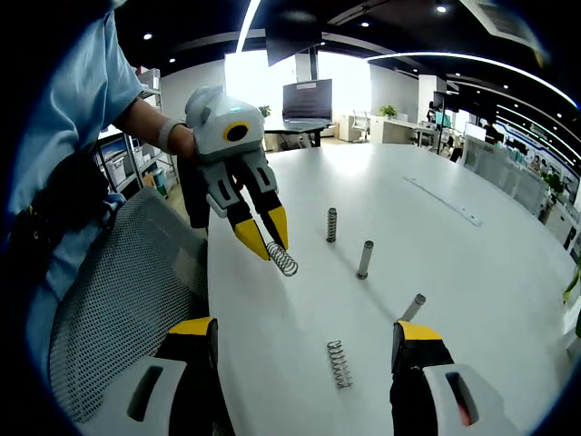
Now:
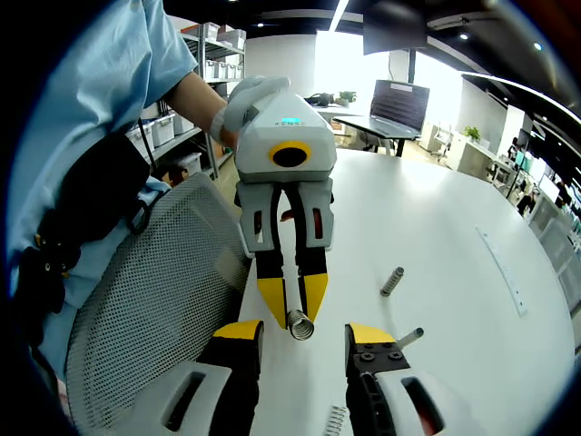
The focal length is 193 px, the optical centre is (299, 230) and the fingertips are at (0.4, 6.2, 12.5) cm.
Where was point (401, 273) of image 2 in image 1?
[335, 212]
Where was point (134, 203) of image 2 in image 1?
[102, 205]
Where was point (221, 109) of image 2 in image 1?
[167, 121]
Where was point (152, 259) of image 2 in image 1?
[121, 257]
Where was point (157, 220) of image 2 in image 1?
[121, 224]
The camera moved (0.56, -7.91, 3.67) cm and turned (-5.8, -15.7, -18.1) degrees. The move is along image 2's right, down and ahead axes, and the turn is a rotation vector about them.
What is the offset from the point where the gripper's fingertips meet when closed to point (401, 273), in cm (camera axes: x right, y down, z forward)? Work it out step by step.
Match in image 1: (335, 212)
Lens distortion: too large to triangulate
Depth ≈ 21.6 cm
Right of the camera ≈ 13.0 cm
Down from the camera ≈ 5.5 cm
From the fingertips = (right, down, depth) - fingertips = (13.0, 5.5, 21.6) - (0.4, 6.2, 12.5) = (12.6, -0.7, 9.1) cm
Is that point where the fingertips would close? no
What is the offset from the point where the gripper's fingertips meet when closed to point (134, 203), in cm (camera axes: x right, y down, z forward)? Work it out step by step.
Match in image 1: (102, 205)
Lens distortion: too large to triangulate
Depth ≈ 14.2 cm
Right of the camera ≈ -16.8 cm
Down from the camera ≈ -2.8 cm
From the fingertips = (right, down, depth) - fingertips = (-16.8, -2.8, 14.2) - (0.4, 6.2, 12.5) = (-17.2, -9.0, 1.7) cm
Is that point where the fingertips would close? no
